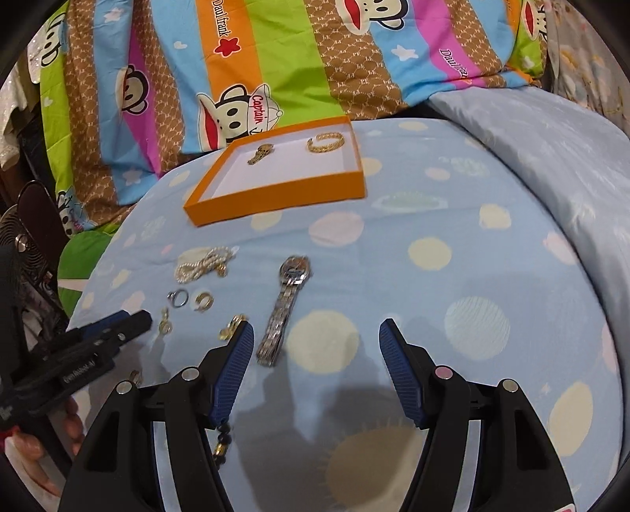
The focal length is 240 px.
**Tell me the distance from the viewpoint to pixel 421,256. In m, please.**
0.176 meters

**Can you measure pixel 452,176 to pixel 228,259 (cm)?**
25.6 centimeters

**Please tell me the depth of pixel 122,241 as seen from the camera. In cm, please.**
32.2 centimeters

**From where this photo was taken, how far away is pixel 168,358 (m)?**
0.167 meters

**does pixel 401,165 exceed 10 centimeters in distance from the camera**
Yes

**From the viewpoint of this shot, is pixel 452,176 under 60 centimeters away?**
Yes

